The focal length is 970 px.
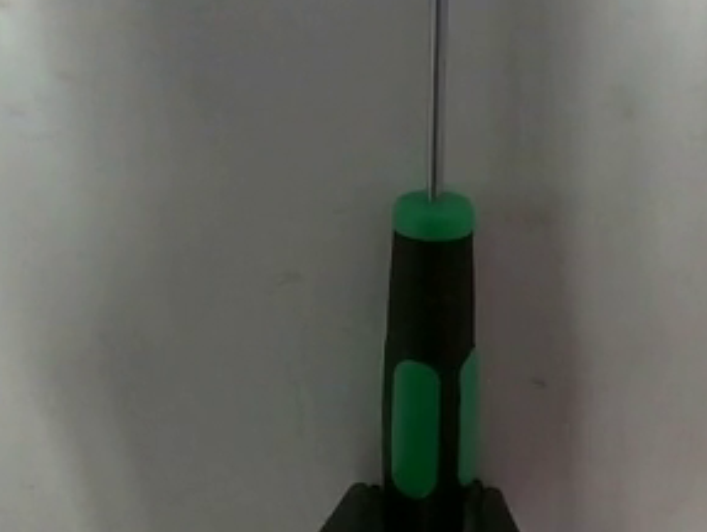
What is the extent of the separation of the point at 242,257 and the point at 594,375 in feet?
0.17

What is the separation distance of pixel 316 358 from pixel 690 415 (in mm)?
53

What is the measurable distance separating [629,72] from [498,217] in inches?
0.93

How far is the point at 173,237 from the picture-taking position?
0.13 m

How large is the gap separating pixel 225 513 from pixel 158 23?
7.3cm

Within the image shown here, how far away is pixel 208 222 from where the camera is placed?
131mm

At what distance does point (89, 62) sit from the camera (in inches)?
4.92

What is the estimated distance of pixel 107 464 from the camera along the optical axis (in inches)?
5.93

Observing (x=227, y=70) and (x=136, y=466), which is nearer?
(x=227, y=70)

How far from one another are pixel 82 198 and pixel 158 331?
0.067 ft

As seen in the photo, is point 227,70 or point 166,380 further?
point 166,380

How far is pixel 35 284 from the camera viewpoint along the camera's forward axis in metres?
0.14

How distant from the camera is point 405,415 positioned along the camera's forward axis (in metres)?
0.12

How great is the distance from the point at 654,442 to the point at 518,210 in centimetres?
4.0

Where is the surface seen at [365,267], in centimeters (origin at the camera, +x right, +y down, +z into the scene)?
(0.2, 0.0, 13.0)

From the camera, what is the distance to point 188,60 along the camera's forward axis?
12.3cm

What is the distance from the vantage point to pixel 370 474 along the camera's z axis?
5.66 inches

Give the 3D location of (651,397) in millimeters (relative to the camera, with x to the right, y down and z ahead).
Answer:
(42, 18, 131)

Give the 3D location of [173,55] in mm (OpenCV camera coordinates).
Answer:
(-21, -25, 123)

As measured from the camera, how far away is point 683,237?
121 millimetres
